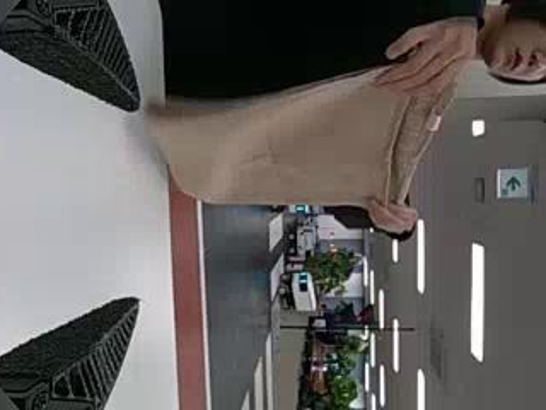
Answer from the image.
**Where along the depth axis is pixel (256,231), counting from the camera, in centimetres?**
around 567.7 centimetres

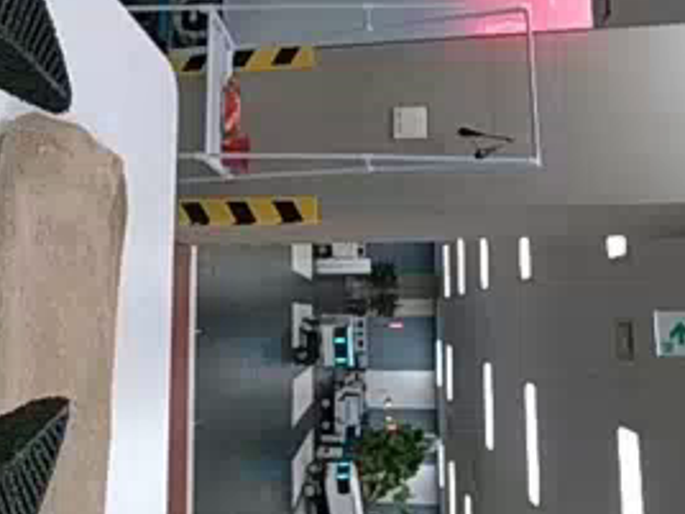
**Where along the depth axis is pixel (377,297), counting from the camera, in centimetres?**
around 1220.3 centimetres

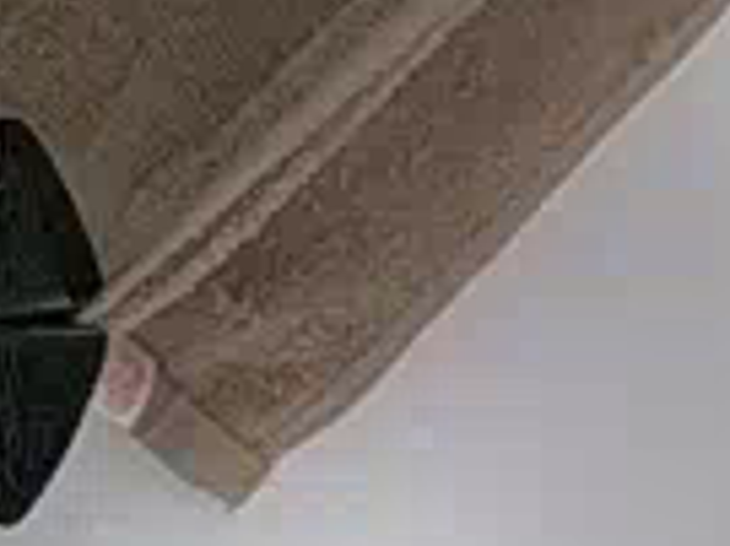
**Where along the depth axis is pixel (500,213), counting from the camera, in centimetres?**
around 30.4 centimetres

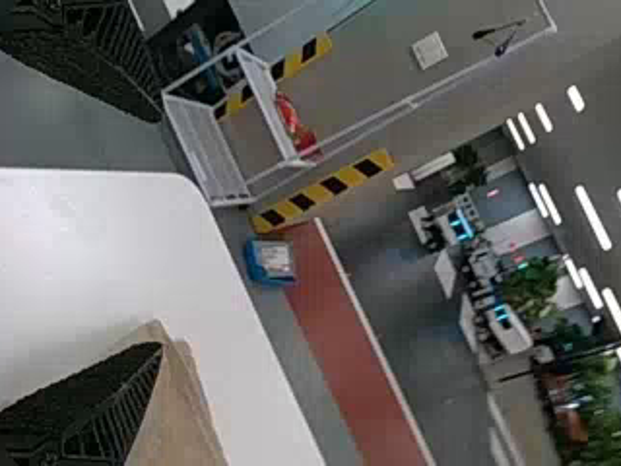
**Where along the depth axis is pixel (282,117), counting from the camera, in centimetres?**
around 186.0 centimetres

